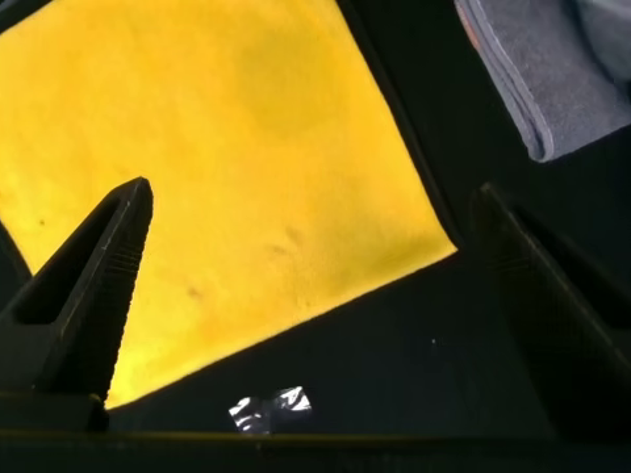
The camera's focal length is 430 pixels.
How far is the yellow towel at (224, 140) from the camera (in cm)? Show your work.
Real size ≈ 27.6 cm
Opposite edges: (14, 239), (370, 72)
Size in pixels = √((370 − 14)² + (239 − 72)²) = 393 px
Depth = focal length × real size ÷ size in pixels = 430 × 27.6 ÷ 393 = 30.2 cm
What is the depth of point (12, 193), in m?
0.301
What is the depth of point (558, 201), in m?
0.286
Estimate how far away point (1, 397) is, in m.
0.063
